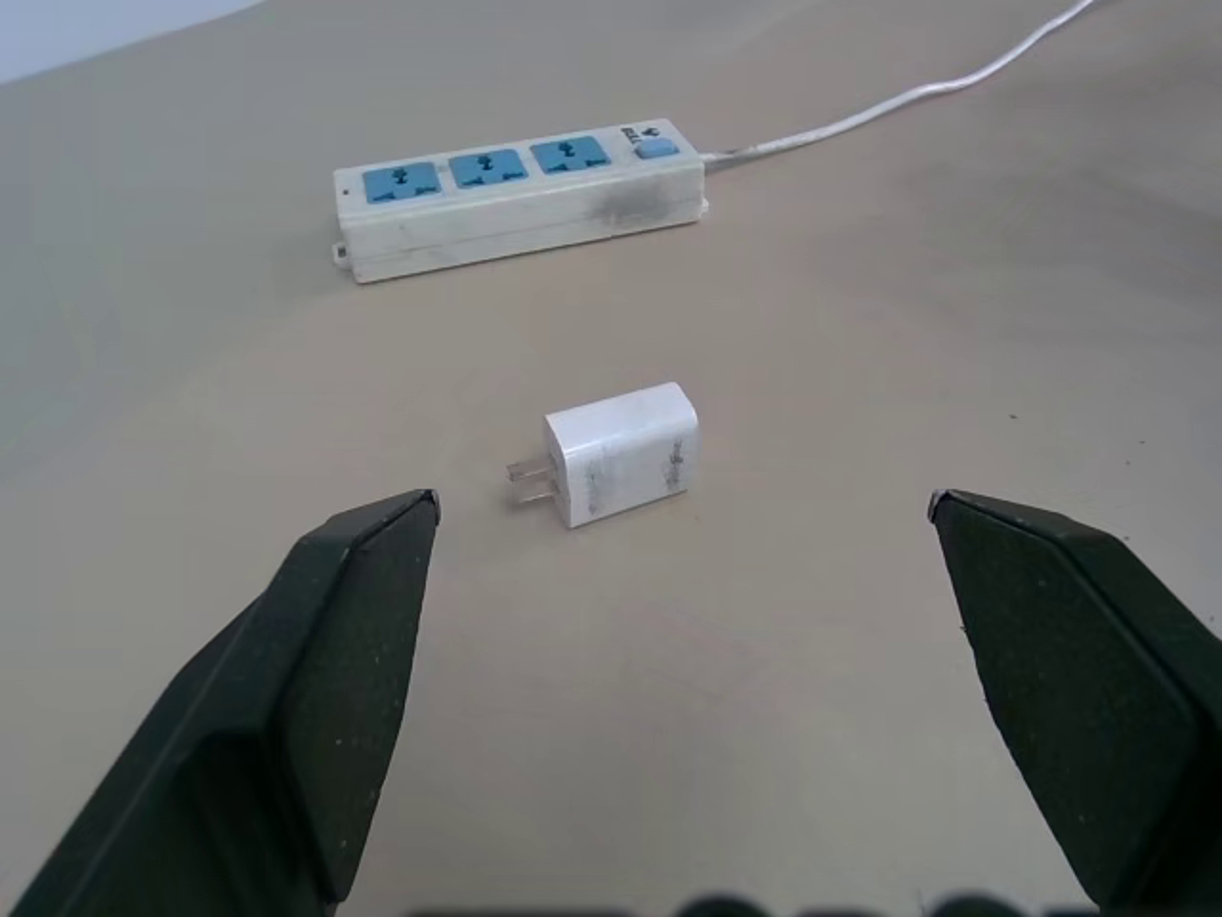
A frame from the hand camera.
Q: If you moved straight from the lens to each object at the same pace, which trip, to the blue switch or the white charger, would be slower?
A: the blue switch
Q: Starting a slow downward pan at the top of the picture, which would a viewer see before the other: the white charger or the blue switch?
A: the blue switch
